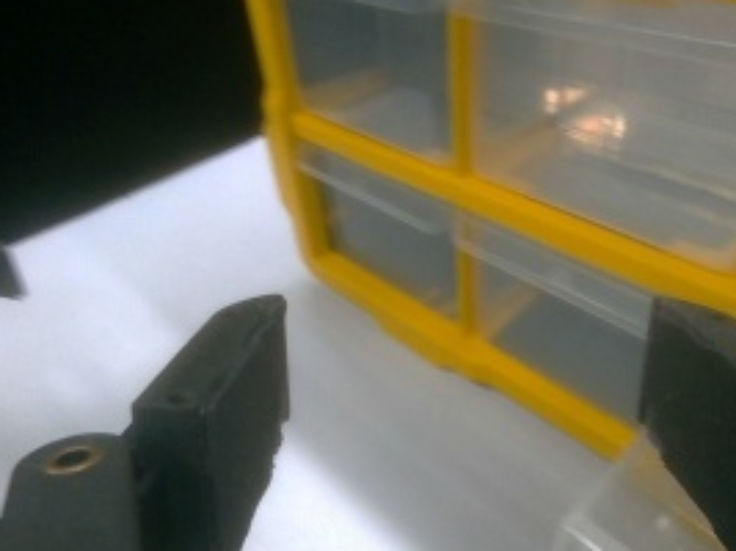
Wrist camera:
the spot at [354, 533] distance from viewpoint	0.263 m
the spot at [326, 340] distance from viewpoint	0.363 m
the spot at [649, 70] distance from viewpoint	0.180 m
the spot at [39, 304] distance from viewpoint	0.427 m
